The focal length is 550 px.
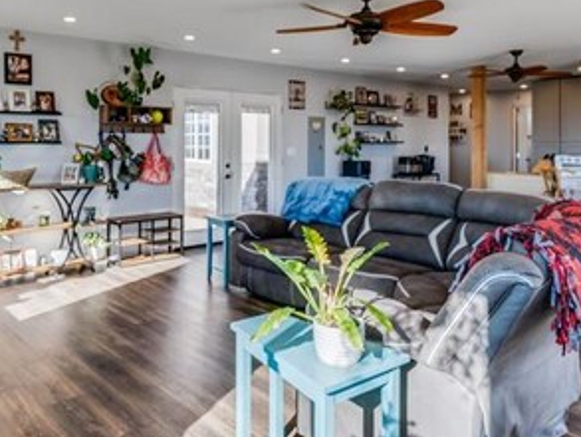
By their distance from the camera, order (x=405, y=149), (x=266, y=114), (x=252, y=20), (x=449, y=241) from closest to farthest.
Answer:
(x=449, y=241)
(x=252, y=20)
(x=266, y=114)
(x=405, y=149)

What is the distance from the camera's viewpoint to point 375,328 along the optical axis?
2.48m

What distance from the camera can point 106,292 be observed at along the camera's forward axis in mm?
4911

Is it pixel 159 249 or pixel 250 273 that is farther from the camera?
pixel 159 249

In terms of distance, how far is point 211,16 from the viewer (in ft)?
15.1

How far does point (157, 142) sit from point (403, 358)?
15.5 ft

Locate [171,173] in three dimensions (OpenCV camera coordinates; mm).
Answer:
(-1425, -549, 6379)

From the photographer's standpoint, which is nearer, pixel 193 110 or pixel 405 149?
pixel 193 110

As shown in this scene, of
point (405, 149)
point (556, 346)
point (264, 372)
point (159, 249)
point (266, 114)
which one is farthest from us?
point (405, 149)

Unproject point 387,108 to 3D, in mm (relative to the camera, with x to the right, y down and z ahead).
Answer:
(1616, -1896, 9202)

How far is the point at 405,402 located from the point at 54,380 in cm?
204

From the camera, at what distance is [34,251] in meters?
5.37

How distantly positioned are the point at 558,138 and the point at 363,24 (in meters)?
6.85

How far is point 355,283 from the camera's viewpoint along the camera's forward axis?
12.5ft

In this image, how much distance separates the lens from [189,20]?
473 centimetres

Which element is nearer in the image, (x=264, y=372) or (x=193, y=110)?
(x=264, y=372)

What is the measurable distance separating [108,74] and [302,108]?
3071mm

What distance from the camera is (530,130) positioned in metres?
10.7

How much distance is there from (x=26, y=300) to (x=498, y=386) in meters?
3.87

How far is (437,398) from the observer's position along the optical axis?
2.23 metres

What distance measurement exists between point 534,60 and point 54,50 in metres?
5.97

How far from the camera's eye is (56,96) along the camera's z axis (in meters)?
5.45

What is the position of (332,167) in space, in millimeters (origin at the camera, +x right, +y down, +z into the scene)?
(618, -820, 8494)
